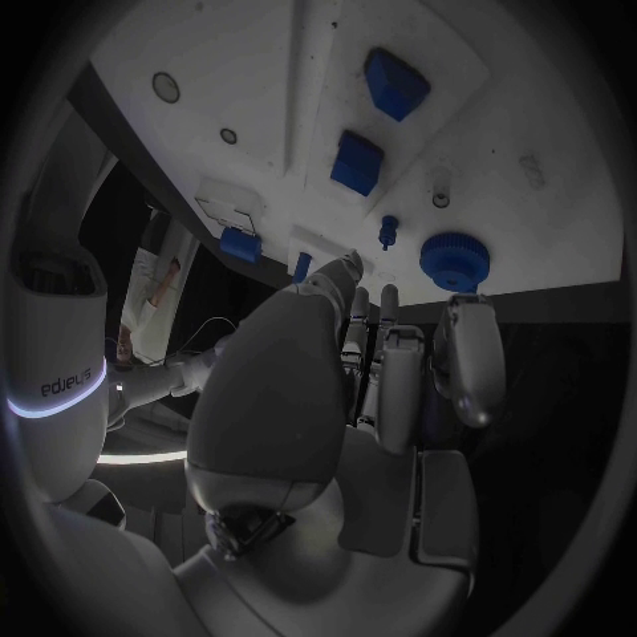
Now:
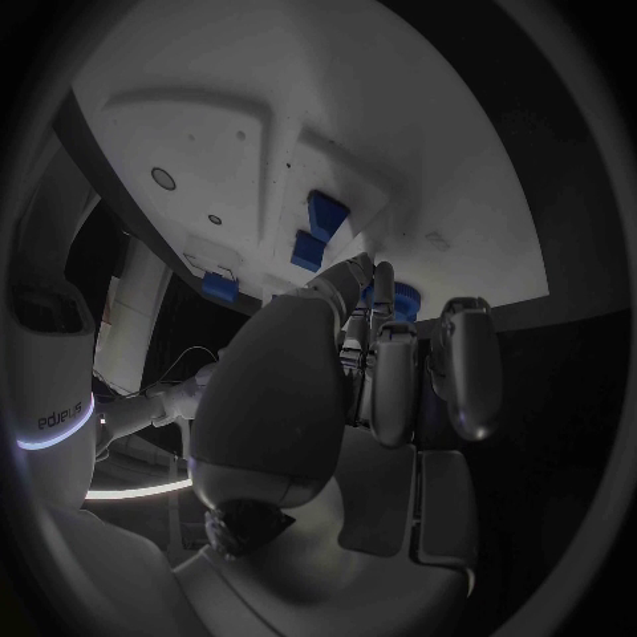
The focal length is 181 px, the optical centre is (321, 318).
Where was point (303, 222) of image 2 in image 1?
[353, 113]
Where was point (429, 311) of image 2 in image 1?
[491, 283]
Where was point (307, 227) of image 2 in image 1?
[358, 123]
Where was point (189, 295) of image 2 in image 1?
[214, 268]
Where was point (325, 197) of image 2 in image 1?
[394, 59]
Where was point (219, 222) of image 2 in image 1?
[234, 139]
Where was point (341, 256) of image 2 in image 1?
[399, 186]
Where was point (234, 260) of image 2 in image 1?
[254, 203]
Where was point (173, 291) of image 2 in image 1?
[198, 264]
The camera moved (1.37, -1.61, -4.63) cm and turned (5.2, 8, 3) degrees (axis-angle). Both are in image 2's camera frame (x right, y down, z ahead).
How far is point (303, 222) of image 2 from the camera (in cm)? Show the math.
Same point in image 1: (353, 113)
Lens distortion: too large to triangulate
Estimated depth ≈ 11.4 cm
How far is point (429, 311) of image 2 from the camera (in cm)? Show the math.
Same point in image 1: (491, 283)
Lens distortion: too large to triangulate
Estimated depth ≈ 20.2 cm
